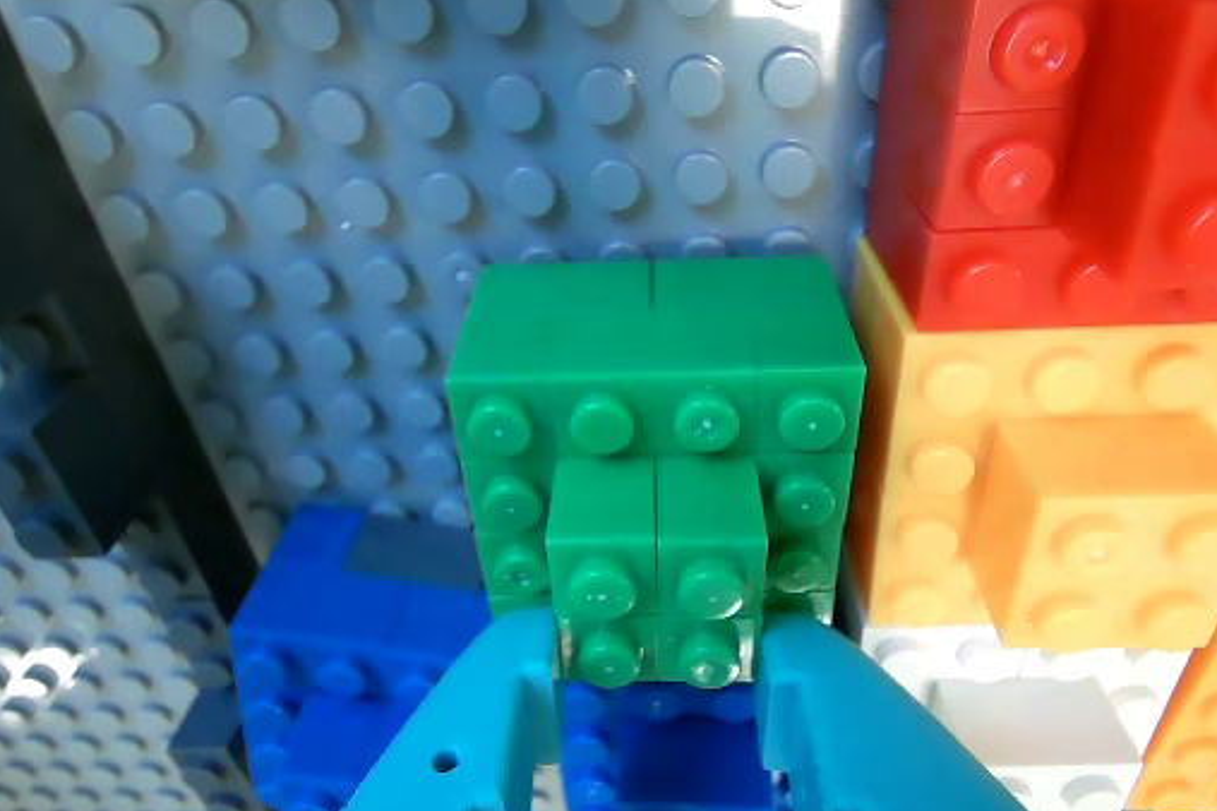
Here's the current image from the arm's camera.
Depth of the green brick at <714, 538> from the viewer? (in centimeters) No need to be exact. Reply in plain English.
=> The green brick at <714, 538> is at a depth of 6 cm.
